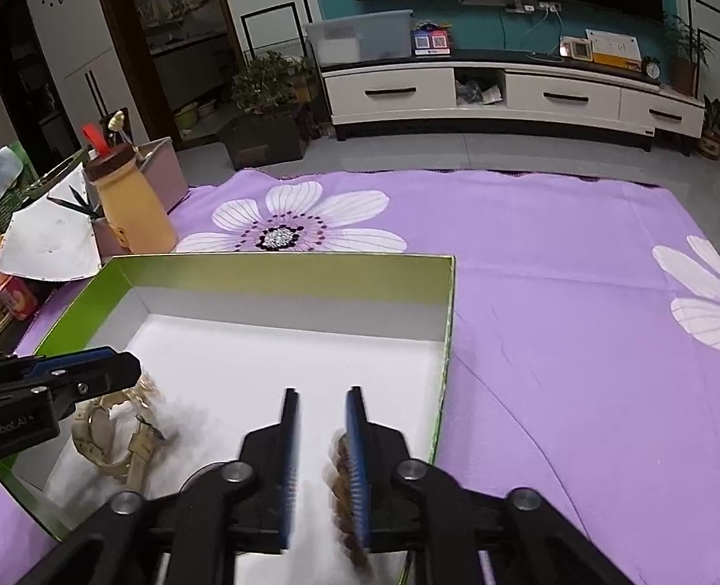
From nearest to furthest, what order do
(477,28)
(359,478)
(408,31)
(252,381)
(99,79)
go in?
(359,478) < (252,381) < (408,31) < (477,28) < (99,79)

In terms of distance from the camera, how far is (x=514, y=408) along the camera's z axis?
0.674ft

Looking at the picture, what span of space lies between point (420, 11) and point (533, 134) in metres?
0.84

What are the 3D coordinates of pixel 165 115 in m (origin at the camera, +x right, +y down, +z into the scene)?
(-1.433, -1.357, 2.307)

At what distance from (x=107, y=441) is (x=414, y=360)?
226 millimetres

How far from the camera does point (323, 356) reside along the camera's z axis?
0.837ft

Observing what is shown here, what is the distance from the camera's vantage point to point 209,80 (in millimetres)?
2967

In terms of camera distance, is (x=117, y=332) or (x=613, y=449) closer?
(x=613, y=449)

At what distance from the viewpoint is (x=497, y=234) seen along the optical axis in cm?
33.3

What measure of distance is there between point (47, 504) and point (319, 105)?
201.1cm

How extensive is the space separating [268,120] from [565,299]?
1649 millimetres

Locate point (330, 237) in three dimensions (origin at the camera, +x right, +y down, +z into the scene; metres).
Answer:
(-0.029, -0.054, 0.367)

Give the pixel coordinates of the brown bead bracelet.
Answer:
(346, 493)

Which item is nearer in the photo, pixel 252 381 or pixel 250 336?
pixel 252 381

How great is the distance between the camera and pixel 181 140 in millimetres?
2508

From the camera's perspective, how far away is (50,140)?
2.62 metres

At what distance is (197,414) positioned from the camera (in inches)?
9.09

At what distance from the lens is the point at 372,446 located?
8.5cm
